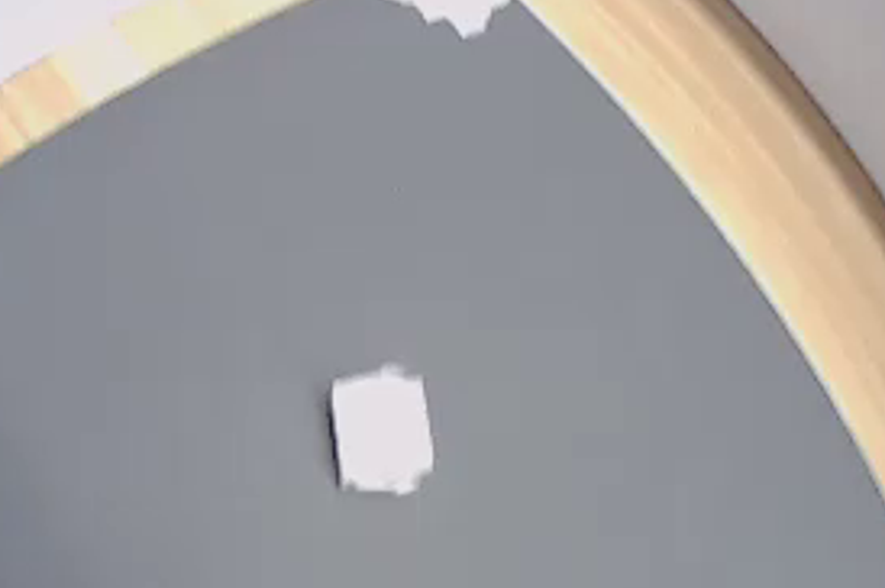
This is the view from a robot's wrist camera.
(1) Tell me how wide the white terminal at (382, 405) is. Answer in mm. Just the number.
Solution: 25
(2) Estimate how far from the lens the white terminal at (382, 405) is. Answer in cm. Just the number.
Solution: 25.0
